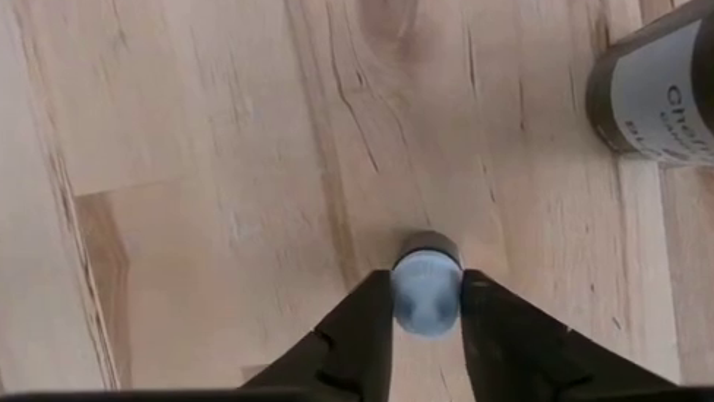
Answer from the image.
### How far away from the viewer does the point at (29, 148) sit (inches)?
6.3

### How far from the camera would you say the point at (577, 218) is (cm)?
13.0

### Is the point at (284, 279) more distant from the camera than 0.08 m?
yes

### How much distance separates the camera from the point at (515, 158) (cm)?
13.2

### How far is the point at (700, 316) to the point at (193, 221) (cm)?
15.2

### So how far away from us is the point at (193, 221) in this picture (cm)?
15.1

